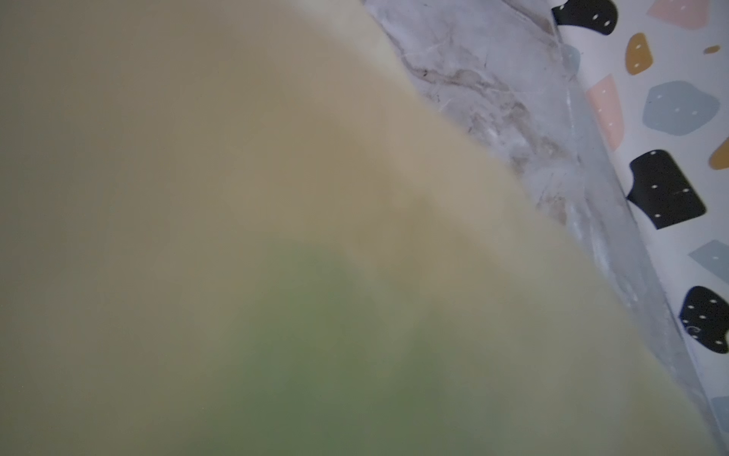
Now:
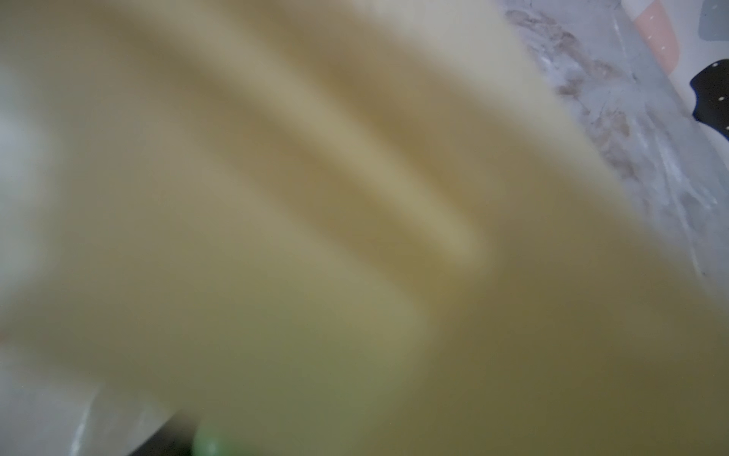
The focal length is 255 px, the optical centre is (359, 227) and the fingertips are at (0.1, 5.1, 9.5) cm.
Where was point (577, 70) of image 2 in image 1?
[524, 146]
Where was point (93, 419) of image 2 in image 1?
out of view
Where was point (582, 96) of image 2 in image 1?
[525, 178]
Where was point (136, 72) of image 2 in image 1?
out of view
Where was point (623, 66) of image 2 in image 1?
[569, 146]
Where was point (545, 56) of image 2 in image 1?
[493, 128]
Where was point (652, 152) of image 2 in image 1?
[585, 244]
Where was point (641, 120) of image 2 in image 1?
[579, 207]
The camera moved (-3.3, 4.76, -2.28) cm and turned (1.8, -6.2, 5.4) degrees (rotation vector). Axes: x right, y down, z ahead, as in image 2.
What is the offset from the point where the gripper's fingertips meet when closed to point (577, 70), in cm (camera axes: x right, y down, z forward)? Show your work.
Same point in image 1: (524, 146)
Lens distortion: small, but non-square pixels can throw off triangulation
Depth: about 17.6 cm
Right of the camera: about 15.1 cm
Down from the camera: about -10.1 cm
From the fingertips = (right, down, depth) - fingertips = (15.1, -10.1, 17.6) - (0.1, 5.1, 9.5) = (15.0, -15.2, 8.1) cm
Would closing now pinch that exact spot? no
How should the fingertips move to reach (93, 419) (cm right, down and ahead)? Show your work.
Same point in image 1: out of view, so can't triangulate
Depth: about 8.7 cm
Right of the camera: about -9.1 cm
Down from the camera: about 6.2 cm
From the fingertips = (right, down, depth) - fingertips = (-9.1, 6.2, 8.7) - (0.1, 5.1, 9.5) = (-9.2, 1.1, -0.8) cm
Would closing now pinch that exact spot? no
